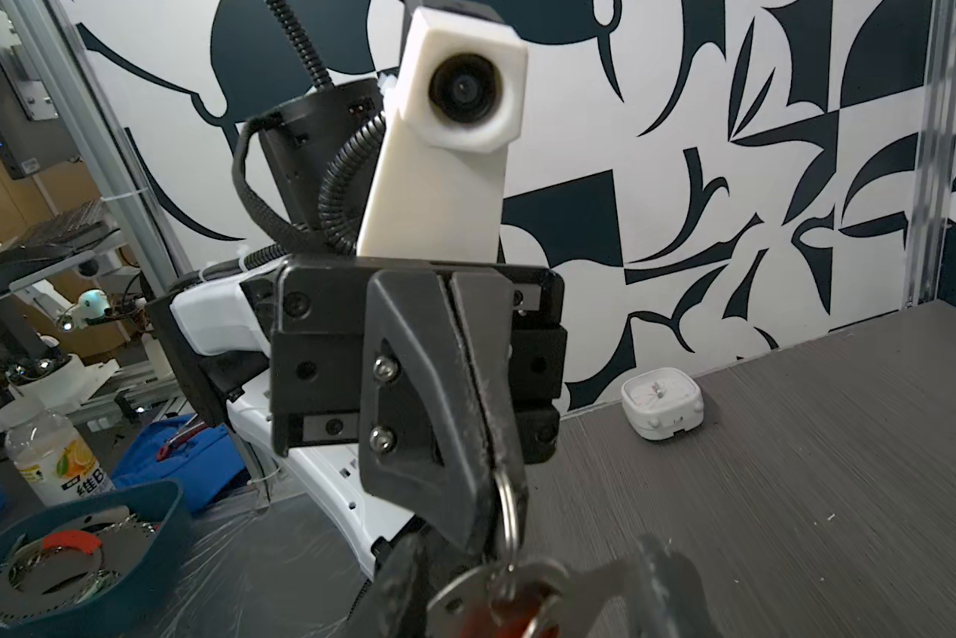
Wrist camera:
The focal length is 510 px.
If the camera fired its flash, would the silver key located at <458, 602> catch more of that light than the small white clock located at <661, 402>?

Yes.

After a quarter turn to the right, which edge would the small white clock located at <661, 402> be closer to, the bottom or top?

Bottom.

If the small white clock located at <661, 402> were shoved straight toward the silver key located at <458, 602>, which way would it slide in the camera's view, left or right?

Left.

